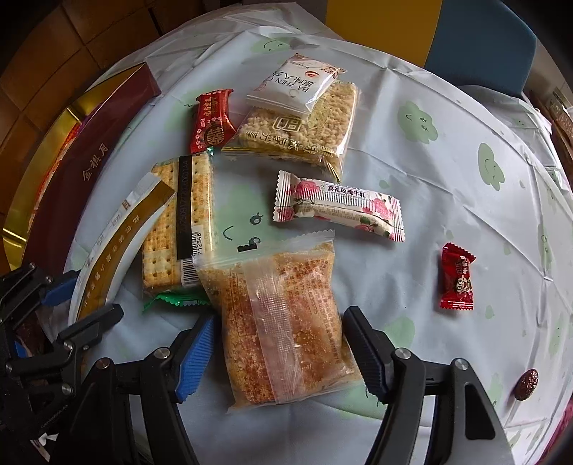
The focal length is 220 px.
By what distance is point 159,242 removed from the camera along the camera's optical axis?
0.376 feet

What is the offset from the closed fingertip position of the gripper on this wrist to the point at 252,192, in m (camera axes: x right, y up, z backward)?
(-0.020, 0.074, -0.011)

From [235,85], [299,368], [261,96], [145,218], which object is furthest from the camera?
[235,85]

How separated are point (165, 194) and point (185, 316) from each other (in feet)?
0.238

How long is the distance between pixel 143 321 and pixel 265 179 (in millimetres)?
125

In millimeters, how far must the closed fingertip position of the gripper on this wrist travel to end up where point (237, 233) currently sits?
54

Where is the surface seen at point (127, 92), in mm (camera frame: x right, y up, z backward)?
(-162, 167, -143)

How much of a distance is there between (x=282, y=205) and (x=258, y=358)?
0.087 metres

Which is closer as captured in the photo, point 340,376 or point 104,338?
point 340,376

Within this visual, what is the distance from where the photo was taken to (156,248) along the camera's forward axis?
0.113 meters

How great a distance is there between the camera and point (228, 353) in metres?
0.092

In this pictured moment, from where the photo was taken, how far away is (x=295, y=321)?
94 millimetres

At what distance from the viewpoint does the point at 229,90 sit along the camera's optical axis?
0.527 feet

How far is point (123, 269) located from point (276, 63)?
0.254m

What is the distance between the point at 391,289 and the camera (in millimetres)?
117

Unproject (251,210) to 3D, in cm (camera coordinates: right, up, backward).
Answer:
(-1.9, 2.5, -13.6)

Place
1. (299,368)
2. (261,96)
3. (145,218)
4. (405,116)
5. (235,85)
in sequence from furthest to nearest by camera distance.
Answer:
(235,85)
(405,116)
(261,96)
(145,218)
(299,368)

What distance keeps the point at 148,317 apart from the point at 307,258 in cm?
10.7

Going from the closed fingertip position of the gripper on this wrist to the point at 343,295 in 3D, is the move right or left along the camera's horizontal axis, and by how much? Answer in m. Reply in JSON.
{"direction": "right", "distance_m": 0.034}

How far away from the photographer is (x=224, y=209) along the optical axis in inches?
5.41

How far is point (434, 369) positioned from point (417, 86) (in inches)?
11.04

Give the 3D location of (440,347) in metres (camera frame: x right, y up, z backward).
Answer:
(0.102, -0.063, -0.104)

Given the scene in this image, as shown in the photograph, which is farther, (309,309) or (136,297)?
(136,297)

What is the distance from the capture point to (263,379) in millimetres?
87

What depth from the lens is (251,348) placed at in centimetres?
9.1

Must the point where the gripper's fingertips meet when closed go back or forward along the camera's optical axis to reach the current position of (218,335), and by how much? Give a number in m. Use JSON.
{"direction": "back", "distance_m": 0.021}

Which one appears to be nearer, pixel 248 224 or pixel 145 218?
pixel 145 218
